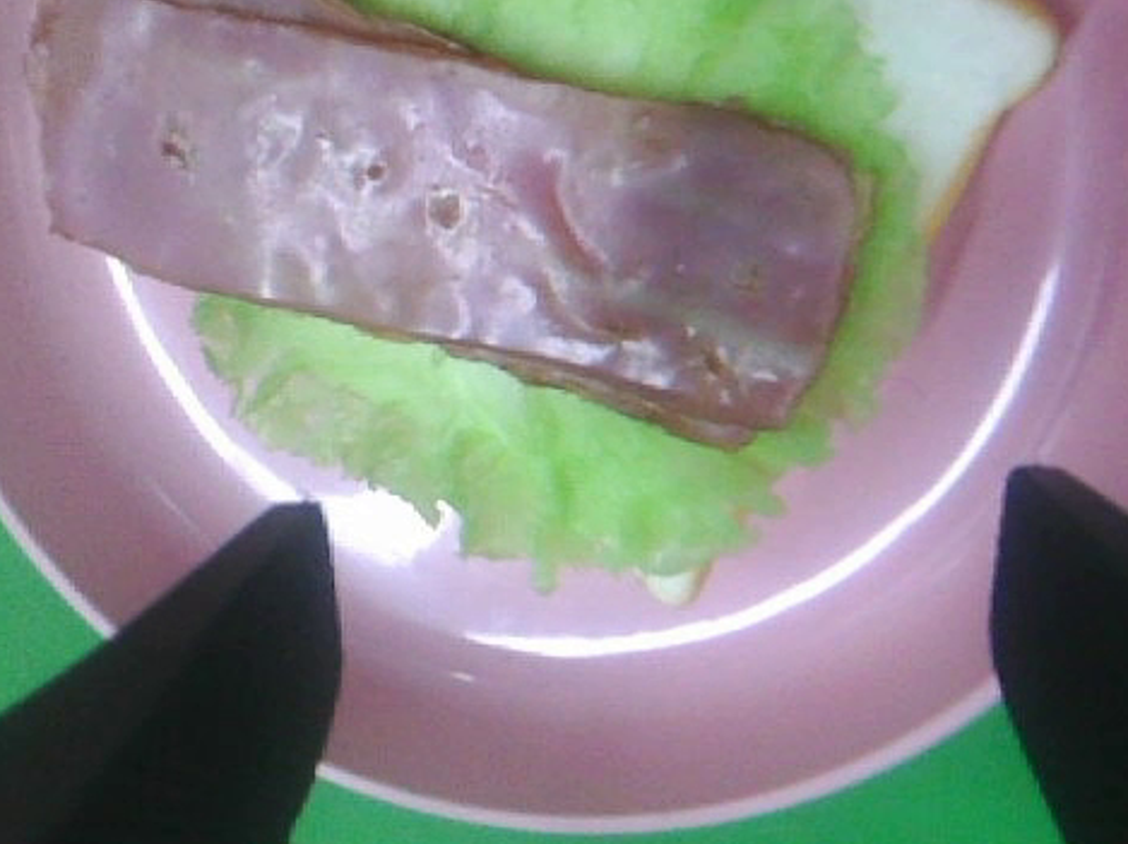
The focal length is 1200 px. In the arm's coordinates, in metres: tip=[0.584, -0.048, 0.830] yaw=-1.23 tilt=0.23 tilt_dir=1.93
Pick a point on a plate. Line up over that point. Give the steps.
Plate: pixel (590, 705)
Going straight down, the gripper lands at: (727, 331)
Offset right in the picture ≈ -0.023 m
Offset up in the picture ≈ -0.080 m
Picture right, in the arm's axes = (cos(yaw), sin(yaw)) = (cos(-1.23), sin(-1.23)) = (0.334, -0.942)
Picture up, in the arm's axes = (-sin(yaw), cos(yaw)) = (0.942, 0.334)
Move = offset right · picture right + offset up · picture up = -0.023 · (0.334, -0.942) + (-0.080) · (0.942, 0.334) = (-0.083, -0.005) m
Target = tip + move = (0.584, -0.048) + (-0.083, -0.005) = (0.501, -0.053) m
Length of the move = √((-0.083)² + (-0.005)²) = 0.083 m
Lined up before moving (within 0.02 m)? 0.083 ≥ 0.02, so no
